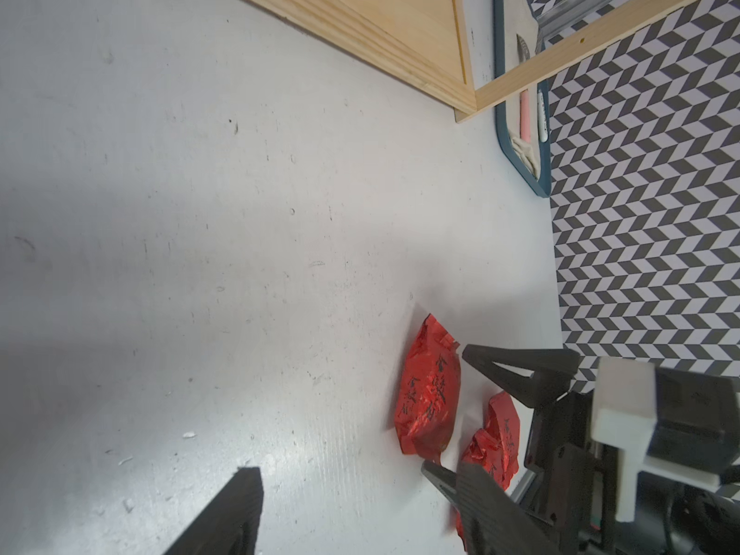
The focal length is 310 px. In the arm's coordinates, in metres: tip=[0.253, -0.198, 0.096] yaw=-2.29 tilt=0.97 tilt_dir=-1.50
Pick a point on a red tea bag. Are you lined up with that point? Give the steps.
Red tea bag: at (431, 373)
Spot straight below the gripper: (229, 428)
Error right in the image ≈ 0.142 m
Error up in the image ≈ 0.020 m
Image right, in the arm's axes = (cos(yaw), sin(yaw)) = (cos(-2.29), sin(-2.29)) = (-0.659, -0.752)
Image up, in the arm's axes = (-sin(yaw), cos(yaw)) = (0.752, -0.659)
Move = error right · image right + error up · image up = 0.142 · (-0.659, -0.752) + 0.020 · (0.752, -0.659) = (-0.079, -0.120) m
Target = tip + move = (0.253, -0.198) + (-0.079, -0.120) = (0.174, -0.318) m
Distance to move = √((-0.079)² + (-0.120)²) = 0.144 m
Lined up (within 0.02 m)? 0.144 ≥ 0.02, so no
